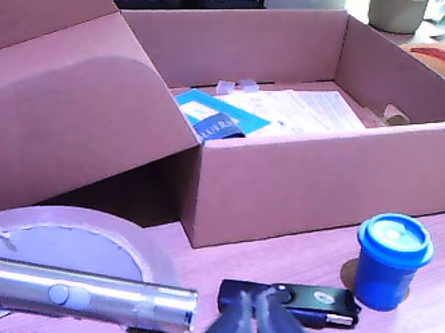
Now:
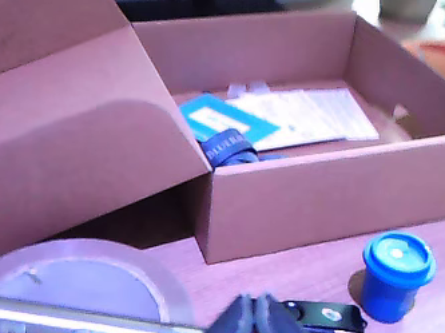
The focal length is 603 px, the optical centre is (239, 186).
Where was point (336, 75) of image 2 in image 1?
[326, 77]
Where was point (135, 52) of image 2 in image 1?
[124, 36]
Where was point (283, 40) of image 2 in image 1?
[275, 37]
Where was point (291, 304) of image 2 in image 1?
[282, 287]
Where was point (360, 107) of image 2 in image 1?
[350, 107]
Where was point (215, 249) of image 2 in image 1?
[202, 231]
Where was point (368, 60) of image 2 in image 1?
[359, 60]
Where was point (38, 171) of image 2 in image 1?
[17, 130]
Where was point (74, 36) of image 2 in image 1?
[60, 19]
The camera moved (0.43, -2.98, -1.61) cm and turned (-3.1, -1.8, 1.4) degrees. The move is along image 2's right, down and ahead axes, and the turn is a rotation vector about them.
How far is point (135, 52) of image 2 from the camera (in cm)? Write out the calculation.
Match in image 1: (124, 36)
Lens distortion: small
Corrected for the turn = (124, 36) rotated by (3.1, 1.8, -1.4) degrees = (138, 4)
Shift in y = 4 - 52 = -48 px
Pixels from centre = 4 - 186 = -182 px
Depth = (focal length · move down - pixels from centre · move ahead) / shift = (603 · (-2.98) - (-182) · (-1.61)) / (-48) = (-1796.94 - 293.02) / (-48) = -2089.96 / (-48) = 43.5 cm
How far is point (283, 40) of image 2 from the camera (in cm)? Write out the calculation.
Match in image 1: (275, 37)
Lens distortion: small
Corrected for the turn = (275, 37) rotated by (3.1, 1.8, -1.4) degrees = (291, 0)
Shift in y = 0 - 40 = -40 px
Pixels from centre = 0 - 186 = -186 px
Depth = (focal length · move down - pixels from centre · move ahead) / shift = (603 · (-2.98) - (-186) · (-1.61)) / (-40) = (-1796.94 - 299.46) / (-40) = -2096.4 / (-40) = 52.4 cm
